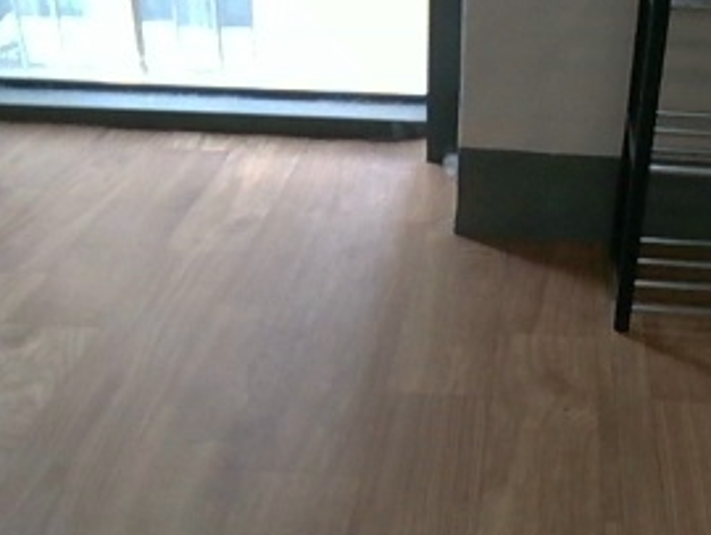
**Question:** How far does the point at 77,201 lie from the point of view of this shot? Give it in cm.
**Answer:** 148.7 cm

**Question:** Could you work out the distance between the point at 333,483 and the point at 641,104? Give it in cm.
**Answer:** 51.4 cm

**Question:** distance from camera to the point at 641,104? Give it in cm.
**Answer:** 109.4 cm

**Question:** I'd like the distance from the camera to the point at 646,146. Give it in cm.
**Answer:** 110.3 cm

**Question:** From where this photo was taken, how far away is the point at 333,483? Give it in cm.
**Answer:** 89.9 cm

